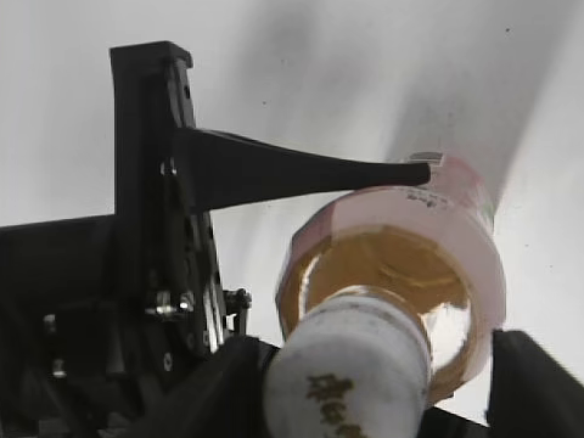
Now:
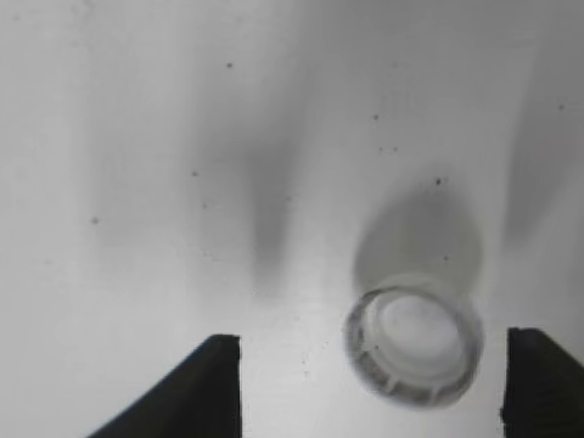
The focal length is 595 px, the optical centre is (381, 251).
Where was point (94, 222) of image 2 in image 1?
out of view
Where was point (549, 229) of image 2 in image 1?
out of view
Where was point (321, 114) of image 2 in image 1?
out of view
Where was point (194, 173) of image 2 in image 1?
out of view
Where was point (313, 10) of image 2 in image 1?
out of view
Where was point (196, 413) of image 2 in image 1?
on the gripper
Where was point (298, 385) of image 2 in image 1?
out of view
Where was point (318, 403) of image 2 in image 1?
out of view
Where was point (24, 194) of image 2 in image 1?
out of view
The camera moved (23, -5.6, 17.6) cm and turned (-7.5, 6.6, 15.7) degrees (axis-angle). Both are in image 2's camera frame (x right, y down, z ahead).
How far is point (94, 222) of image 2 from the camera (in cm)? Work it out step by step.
In image 1: out of view, so can't triangulate
Depth by eye ≈ 13.3 cm
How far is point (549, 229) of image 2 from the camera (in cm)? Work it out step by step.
In image 1: out of view, so can't triangulate
Depth by eye ≈ 13.3 cm
